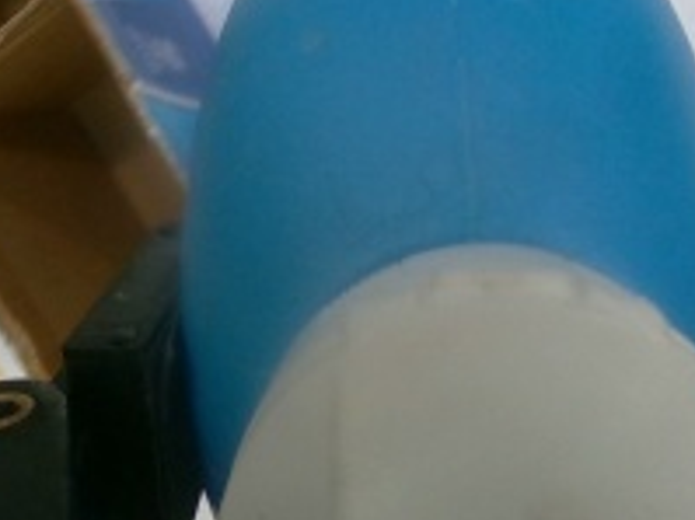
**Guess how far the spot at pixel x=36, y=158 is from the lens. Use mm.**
375 millimetres

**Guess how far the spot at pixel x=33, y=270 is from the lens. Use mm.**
333 millimetres

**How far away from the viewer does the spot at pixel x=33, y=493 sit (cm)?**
6 centimetres

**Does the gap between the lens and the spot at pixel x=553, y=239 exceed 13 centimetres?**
No

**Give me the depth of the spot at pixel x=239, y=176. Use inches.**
3 inches

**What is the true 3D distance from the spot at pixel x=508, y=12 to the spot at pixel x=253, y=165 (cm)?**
3 centimetres

